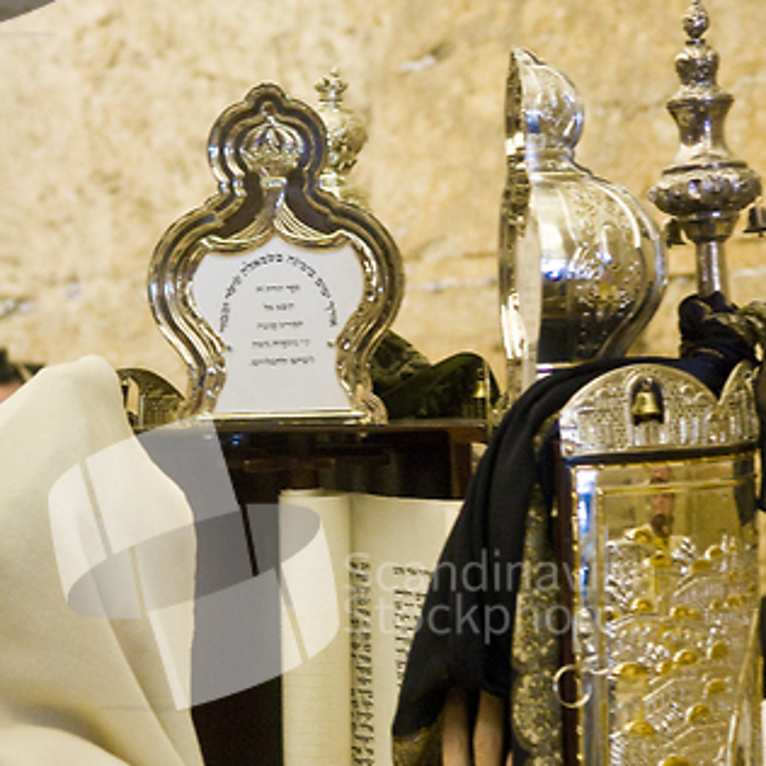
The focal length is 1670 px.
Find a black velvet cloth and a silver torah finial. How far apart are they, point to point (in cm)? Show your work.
Black velvet cloth: pixel (493, 604), depth ≈ 139.5 cm
Silver torah finial: pixel (566, 238), depth ≈ 145.3 cm
Offset in the image plane ≈ 32.5 cm
Depth offset = 145.3 - 139.5 = 5.8 cm
Total distance = sqrt(offset in the image plane^2 + depth offset^2) = sqrt(32.5^2 + 5.8^2) = 33.0 cm
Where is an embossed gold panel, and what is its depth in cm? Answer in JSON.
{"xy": [665, 726], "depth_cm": 141.7}
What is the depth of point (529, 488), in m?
1.389
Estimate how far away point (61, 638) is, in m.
1.020
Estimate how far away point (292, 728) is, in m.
1.542
